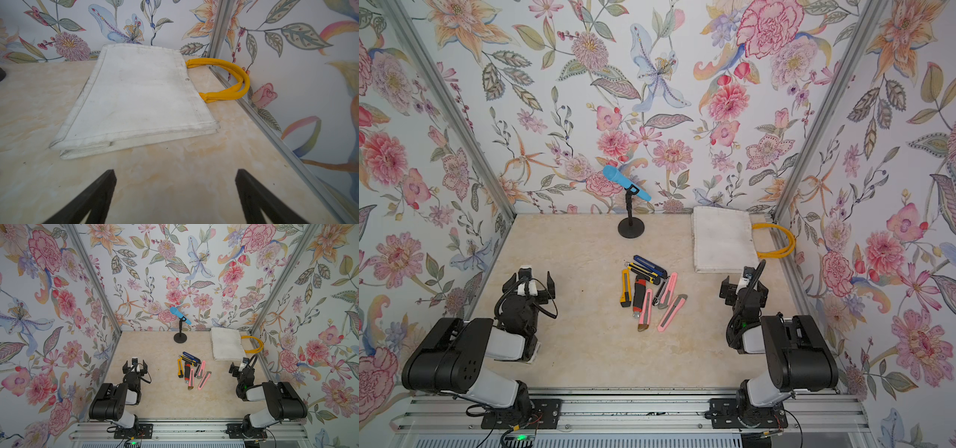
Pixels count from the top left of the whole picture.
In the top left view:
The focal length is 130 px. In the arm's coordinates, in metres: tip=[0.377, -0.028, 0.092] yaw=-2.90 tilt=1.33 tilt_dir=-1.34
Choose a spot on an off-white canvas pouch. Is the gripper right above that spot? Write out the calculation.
Off-white canvas pouch: at (136, 92)
Where the gripper would land: (172, 208)
Gap right in the image ≈ -0.085 m
Gap up in the image ≈ 0.187 m
Image right, in the arm's axes = (cos(yaw), sin(yaw)) = (cos(-2.90), sin(-2.90)) = (-0.971, -0.239)
Image up, in the arm's axes = (-sin(yaw), cos(yaw)) = (0.239, -0.971)
Move = gap right · image right + gap up · image up = -0.085 · (-0.971, -0.239) + 0.187 · (0.239, -0.971) = (0.127, -0.161) m
New position = tip + move = (0.377, -0.028) + (0.127, -0.161) = (0.504, -0.189) m
Distance to move = √(0.127² + (-0.161)²) = 0.205 m
Lined up (within 0.02 m)? 0.205 ≥ 0.02, so no
